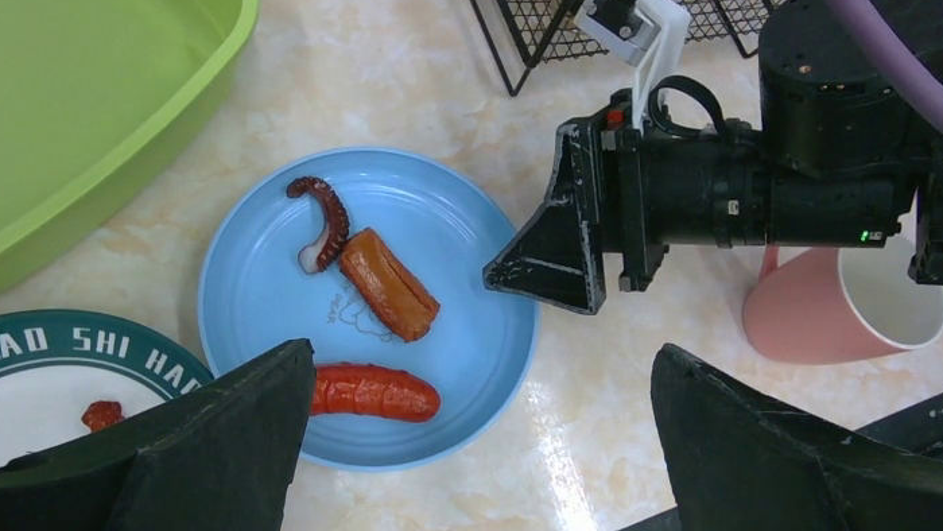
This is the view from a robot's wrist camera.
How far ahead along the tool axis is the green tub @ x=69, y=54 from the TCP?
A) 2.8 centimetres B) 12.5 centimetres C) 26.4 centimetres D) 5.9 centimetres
C
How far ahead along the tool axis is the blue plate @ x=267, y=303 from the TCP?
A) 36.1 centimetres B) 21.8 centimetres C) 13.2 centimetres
C
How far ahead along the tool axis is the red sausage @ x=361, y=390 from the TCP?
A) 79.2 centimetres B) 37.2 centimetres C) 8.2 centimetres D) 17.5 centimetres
C
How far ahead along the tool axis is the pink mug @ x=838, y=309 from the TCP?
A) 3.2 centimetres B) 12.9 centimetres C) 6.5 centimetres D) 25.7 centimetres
B
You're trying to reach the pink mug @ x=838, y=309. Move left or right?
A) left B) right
B
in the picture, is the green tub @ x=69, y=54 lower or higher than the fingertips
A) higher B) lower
A
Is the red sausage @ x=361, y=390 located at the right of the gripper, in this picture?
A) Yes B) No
B
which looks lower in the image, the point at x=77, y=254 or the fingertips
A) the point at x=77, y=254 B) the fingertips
B
